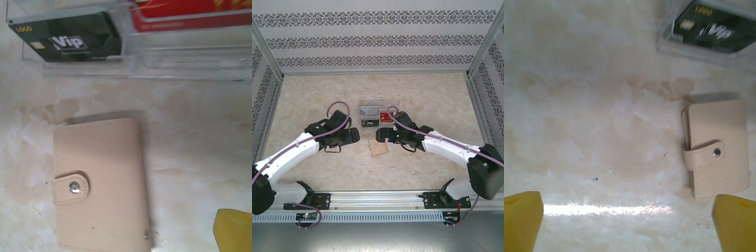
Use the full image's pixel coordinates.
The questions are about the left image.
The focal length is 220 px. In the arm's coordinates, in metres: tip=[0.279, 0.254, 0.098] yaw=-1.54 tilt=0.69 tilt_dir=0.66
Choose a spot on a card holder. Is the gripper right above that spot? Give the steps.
Card holder: at (99, 187)
Where the gripper would land: (155, 191)
Gap right in the picture ≈ -0.039 m
Gap up in the picture ≈ 0.003 m
Picture right, in the arm's axes = (cos(yaw), sin(yaw)) = (cos(-1.54), sin(-1.54)) = (0.031, -1.000)
Picture up, in the arm's axes = (-sin(yaw), cos(yaw)) = (1.000, 0.031)
Move = gap right × picture right + gap up × picture up = -0.039 × (0.031, -1.000) + 0.003 × (1.000, 0.031) = (0.002, 0.039) m
Goal = tip + move = (0.279, 0.254) + (0.002, 0.039) = (0.281, 0.293) m
Distance to move = √(0.002² + 0.039²) = 0.039 m
Lined up (within 0.02 m)? 0.039 ≥ 0.02, so no
